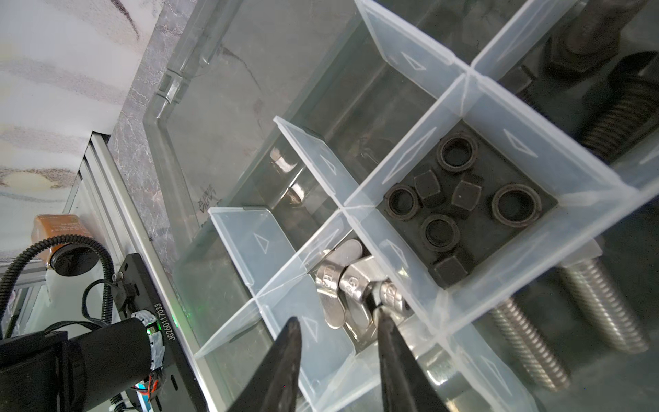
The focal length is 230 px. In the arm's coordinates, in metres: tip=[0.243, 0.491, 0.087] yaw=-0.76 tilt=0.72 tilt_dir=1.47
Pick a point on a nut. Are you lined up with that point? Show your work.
Nut: at (426, 183)
Going straight down, the gripper lands at: (334, 330)
Error right in the image ≈ 0.031 m
Error up in the image ≈ 0.060 m
Image right, in the arm's axes = (cos(yaw), sin(yaw)) = (cos(-0.76), sin(-0.76)) = (0.725, -0.689)
Image up, in the arm's axes = (-sin(yaw), cos(yaw)) = (0.689, 0.725)
Move = error right × image right + error up × image up = 0.031 × (0.725, -0.689) + 0.060 × (0.689, 0.725) = (0.064, 0.022) m
New position = tip + move = (0.243, 0.491) + (0.064, 0.022) = (0.307, 0.513) m
Distance to move = √(0.064² + 0.022²) = 0.068 m
Lined up (within 0.02 m)? 0.068 ≥ 0.02, so no
